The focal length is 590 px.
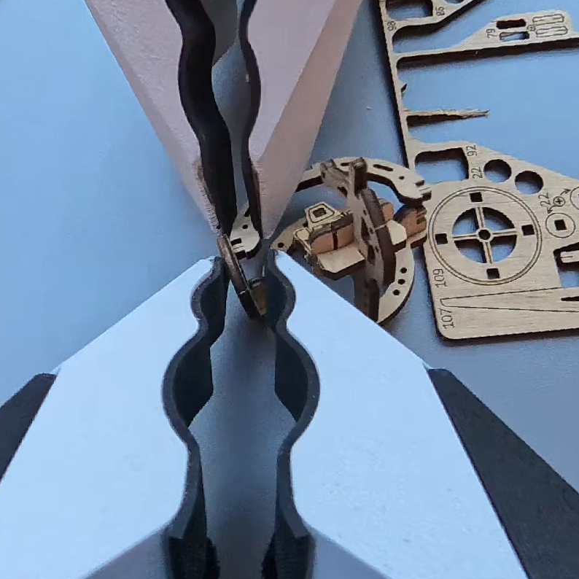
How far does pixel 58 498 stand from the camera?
72 mm

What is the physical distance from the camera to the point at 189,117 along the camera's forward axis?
0.445ft

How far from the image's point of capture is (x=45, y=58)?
199 millimetres

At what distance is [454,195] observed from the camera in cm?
17.4

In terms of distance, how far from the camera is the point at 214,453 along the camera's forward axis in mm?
149

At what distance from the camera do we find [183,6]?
0.130 meters

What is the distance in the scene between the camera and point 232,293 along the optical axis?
6.51 inches
